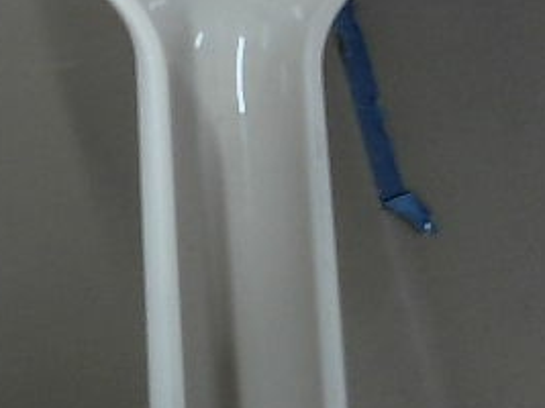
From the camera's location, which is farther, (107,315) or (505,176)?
(505,176)

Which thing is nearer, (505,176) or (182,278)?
(182,278)

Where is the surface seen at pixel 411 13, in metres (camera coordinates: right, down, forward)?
(0.049, -0.069, 0.345)

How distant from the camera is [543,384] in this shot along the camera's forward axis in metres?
0.354

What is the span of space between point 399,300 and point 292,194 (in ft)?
0.638

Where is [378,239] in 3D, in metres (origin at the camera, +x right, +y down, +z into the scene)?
(0.037, 0.012, 0.342)

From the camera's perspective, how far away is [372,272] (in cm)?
34.2

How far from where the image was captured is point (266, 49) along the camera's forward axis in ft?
0.525

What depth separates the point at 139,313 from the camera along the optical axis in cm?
32.6

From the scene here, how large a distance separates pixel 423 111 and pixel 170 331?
8.48 inches

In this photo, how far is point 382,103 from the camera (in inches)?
13.48

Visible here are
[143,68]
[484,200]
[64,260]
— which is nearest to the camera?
[143,68]

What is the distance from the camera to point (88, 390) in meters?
0.323

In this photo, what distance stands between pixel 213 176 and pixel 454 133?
0.204 meters

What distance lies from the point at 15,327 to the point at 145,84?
18.9cm

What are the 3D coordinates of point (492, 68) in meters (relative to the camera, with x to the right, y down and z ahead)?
(0.079, -0.049, 0.350)

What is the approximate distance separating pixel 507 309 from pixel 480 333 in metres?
0.013

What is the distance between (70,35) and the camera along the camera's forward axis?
322mm

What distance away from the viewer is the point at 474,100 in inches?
13.74

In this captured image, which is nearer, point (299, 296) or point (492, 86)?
point (299, 296)

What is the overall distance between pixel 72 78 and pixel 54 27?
1.9 centimetres

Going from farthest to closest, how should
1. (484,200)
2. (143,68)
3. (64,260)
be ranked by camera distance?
(484,200), (64,260), (143,68)

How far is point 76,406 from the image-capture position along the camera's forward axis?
32.2 cm
